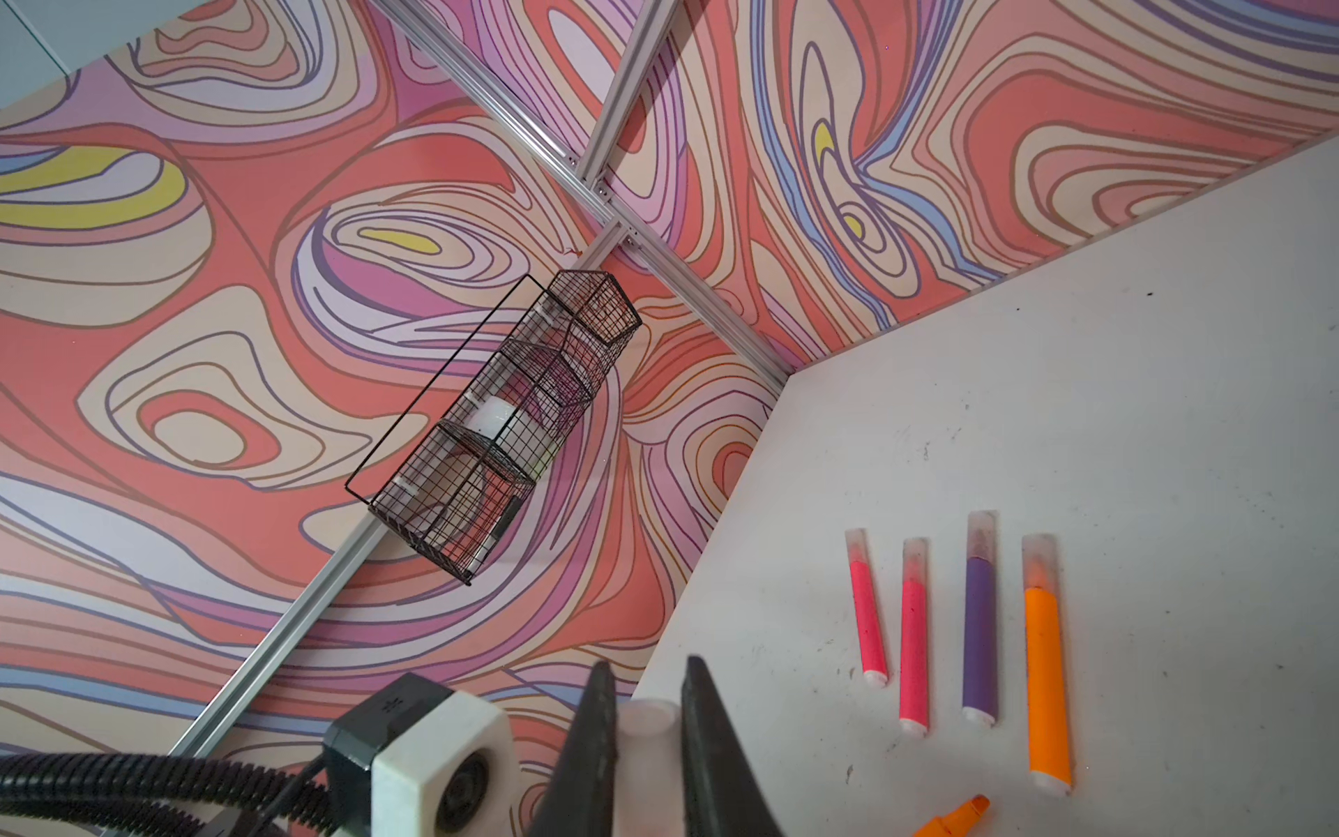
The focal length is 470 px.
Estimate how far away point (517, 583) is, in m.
0.63
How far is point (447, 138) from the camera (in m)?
0.71
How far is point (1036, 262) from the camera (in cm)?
49.6
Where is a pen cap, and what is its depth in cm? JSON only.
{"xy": [1039, 545], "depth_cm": 29.5}
